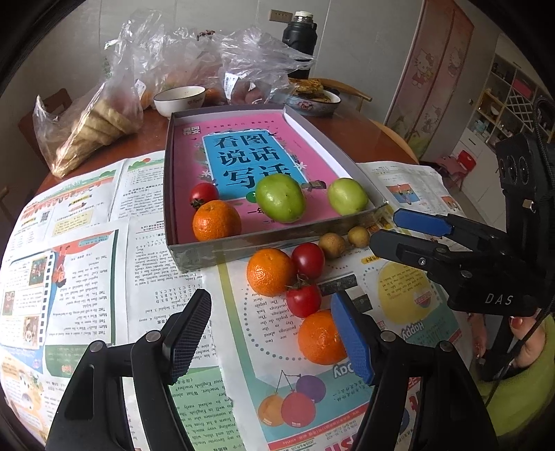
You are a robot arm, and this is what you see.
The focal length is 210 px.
Q1. Compared to the spot at 327,269, how much farther from the lens is the spot at 148,152 in centimetres? Round it.
A1. 9

Q2. Please report how much more distance separates the camera from the spot at 333,64 than from the spot at 267,287. Measure in centimetres. Round it.
A2. 79

Q3. What depth does the camera see the spot at 437,164 at in centimetres? Round it.
A3. 206

Q4. Distance of the spot at 437,164 relative to the spot at 267,287 in centimetres? Round it.
A4. 303

